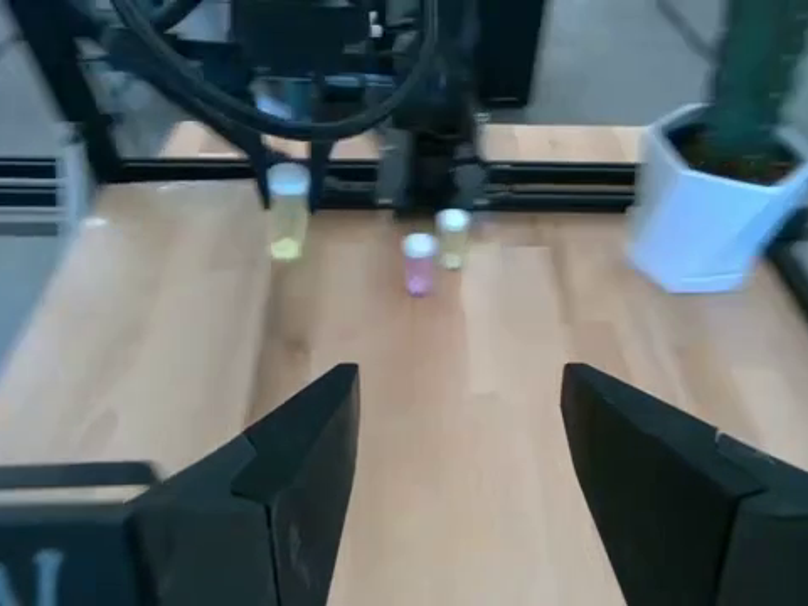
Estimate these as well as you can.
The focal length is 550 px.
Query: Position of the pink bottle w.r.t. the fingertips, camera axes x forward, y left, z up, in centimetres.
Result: (40.0, 0.6, 7.0)
